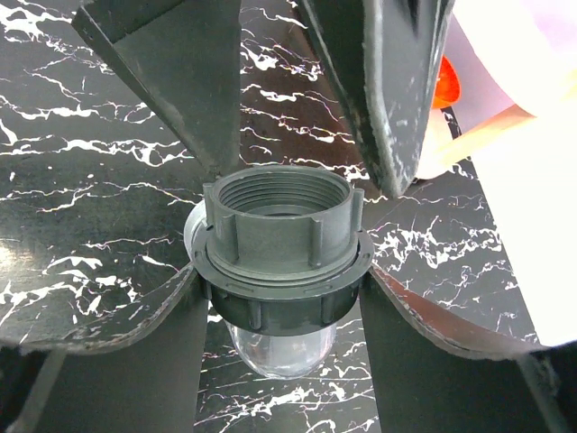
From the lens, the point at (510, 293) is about 57 cm away.
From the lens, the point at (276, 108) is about 44 cm away.
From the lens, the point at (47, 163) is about 29 cm away.
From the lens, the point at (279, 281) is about 11 cm away.
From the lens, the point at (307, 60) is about 51 cm away.
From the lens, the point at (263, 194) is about 15 cm away.
